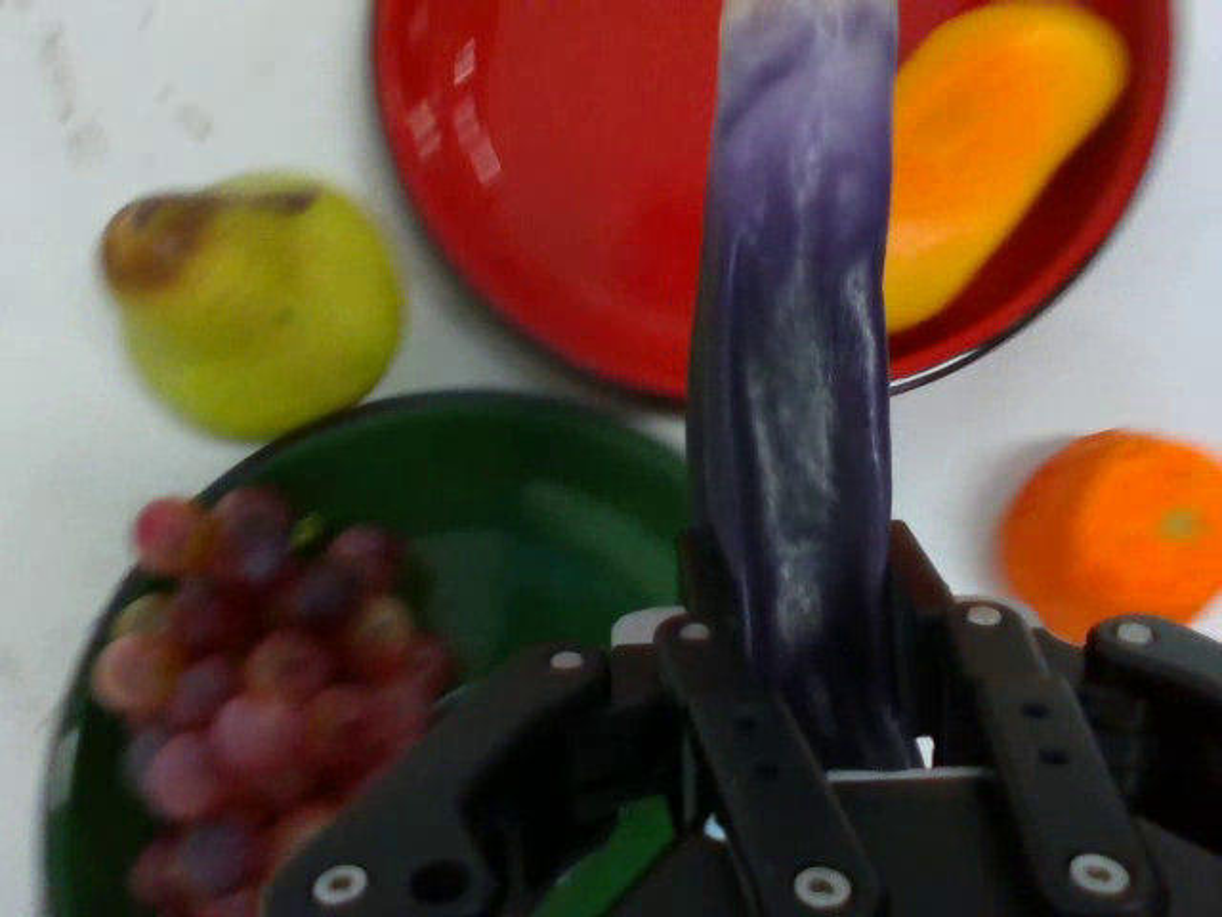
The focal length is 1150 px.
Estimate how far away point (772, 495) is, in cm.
16.9
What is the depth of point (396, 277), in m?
0.344
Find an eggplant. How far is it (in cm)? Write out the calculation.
Position in the image: (793, 440)
Edge pixels: (690, 387), (887, 383)
Size in the image = √((887 − 690)² + (387 − 383)²) = 197 px
True size ≈ 3.0 cm
Depth = focal length × true size ÷ size in the image = 1150 × 3.0 ÷ 197 = 17.5 cm
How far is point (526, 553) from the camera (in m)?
0.349
